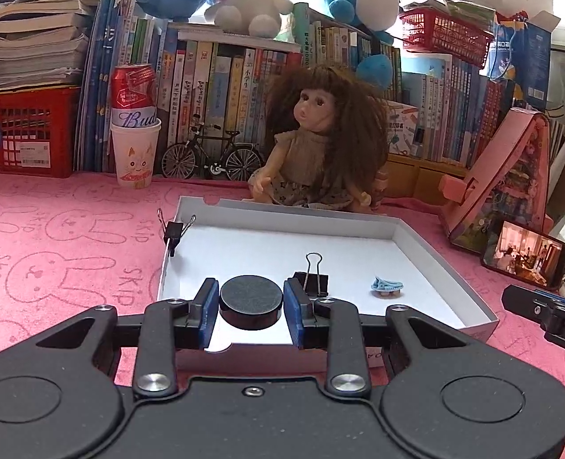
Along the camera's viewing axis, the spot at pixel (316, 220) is 429 mm out.
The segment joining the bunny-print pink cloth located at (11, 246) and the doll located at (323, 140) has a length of 432 mm.
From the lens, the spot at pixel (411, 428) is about 48 mm away.
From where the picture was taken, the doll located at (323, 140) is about 474 mm away.
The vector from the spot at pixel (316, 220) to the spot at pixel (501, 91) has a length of 602 mm.
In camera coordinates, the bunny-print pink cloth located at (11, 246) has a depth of 264 mm.
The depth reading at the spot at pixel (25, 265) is 247 mm.
